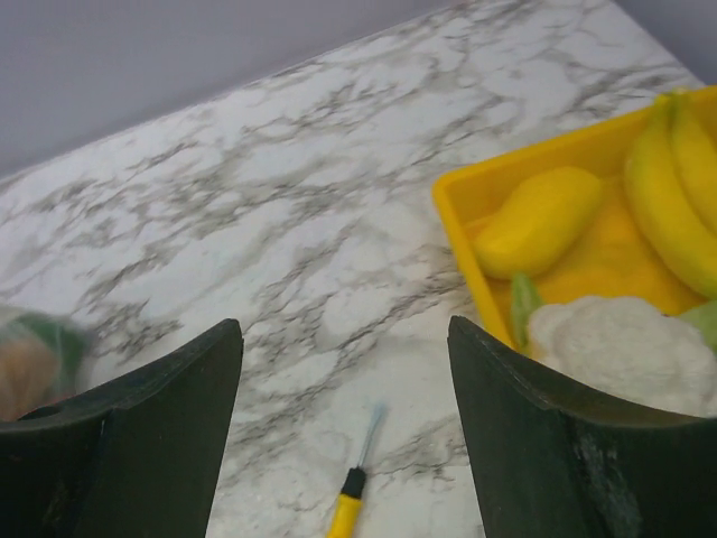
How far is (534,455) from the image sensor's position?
76 millimetres

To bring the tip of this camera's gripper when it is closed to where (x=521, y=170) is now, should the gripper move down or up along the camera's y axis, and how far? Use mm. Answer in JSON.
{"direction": "up", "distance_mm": 102}

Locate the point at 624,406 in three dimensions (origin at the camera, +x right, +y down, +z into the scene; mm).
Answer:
(45, 23, 74)

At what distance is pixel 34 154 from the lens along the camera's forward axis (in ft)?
1.999

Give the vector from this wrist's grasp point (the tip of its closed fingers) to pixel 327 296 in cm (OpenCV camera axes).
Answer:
(-2.5, 0.3, 25.3)

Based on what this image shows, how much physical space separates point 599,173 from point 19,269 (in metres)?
0.637

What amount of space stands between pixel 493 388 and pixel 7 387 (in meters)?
0.400

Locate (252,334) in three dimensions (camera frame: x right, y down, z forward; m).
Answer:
(-0.099, 0.058, 0.402)

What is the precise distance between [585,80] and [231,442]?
0.491 metres

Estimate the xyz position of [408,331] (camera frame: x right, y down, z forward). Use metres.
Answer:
(0.039, 0.050, 0.369)

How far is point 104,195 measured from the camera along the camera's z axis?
21.53 inches

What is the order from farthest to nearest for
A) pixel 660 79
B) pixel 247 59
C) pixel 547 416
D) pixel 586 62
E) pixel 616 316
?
pixel 247 59 → pixel 586 62 → pixel 660 79 → pixel 616 316 → pixel 547 416

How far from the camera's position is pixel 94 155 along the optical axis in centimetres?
59.3

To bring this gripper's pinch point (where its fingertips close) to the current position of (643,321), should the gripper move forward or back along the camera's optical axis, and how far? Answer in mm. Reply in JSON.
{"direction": "forward", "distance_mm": 102}

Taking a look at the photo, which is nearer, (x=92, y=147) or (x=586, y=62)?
(x=586, y=62)

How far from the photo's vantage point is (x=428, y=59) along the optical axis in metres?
0.528

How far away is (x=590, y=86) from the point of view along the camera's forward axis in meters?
0.449

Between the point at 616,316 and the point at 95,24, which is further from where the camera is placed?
the point at 95,24

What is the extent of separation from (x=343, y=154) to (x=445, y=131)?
0.112m

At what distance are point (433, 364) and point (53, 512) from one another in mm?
308

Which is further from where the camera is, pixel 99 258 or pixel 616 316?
pixel 99 258

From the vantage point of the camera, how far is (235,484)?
1.118 feet

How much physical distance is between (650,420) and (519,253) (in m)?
0.279

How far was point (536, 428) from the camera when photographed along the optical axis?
0.247 ft

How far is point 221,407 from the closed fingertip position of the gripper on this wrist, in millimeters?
45

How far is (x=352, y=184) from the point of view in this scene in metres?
0.460

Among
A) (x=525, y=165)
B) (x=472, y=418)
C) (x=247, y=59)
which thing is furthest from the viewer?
(x=247, y=59)
